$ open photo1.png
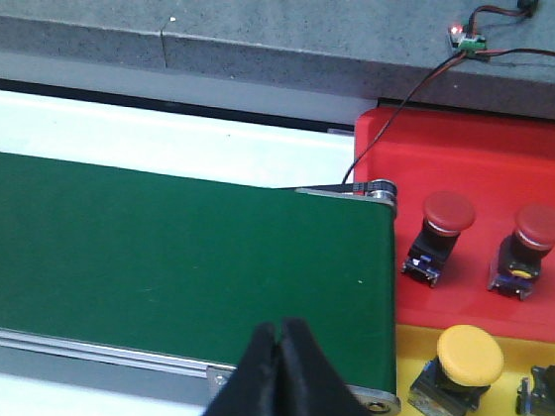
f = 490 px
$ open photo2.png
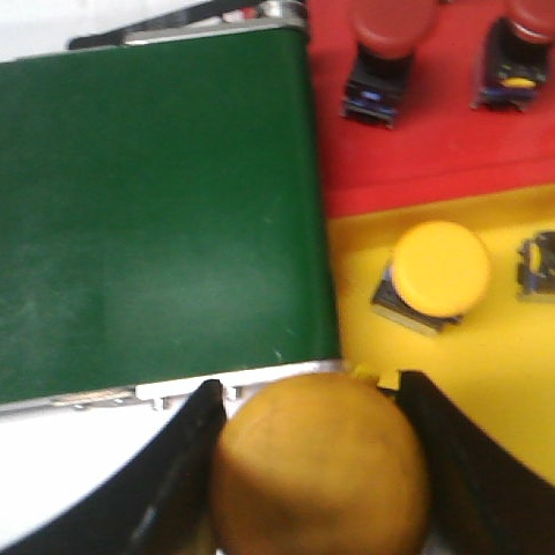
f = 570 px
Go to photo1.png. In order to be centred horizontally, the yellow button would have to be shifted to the left.
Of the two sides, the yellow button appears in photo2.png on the right.
